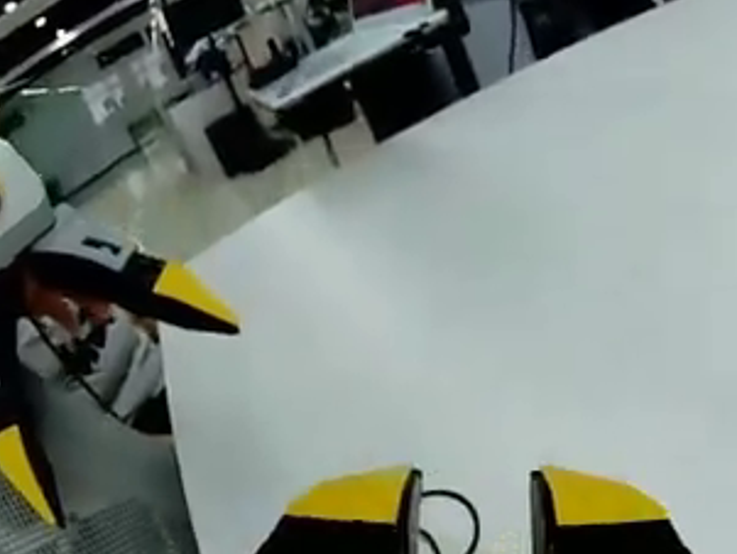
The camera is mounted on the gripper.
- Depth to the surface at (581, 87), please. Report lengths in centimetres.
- Around 52.1 centimetres.
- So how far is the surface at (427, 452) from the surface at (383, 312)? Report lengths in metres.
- Around 0.121 metres.
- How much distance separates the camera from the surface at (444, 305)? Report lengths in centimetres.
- Around 32.1 centimetres.
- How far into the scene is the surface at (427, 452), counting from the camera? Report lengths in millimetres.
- Around 238 millimetres.
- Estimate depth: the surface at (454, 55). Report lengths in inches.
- Around 29.7 inches.
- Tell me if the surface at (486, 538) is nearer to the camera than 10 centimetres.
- No.
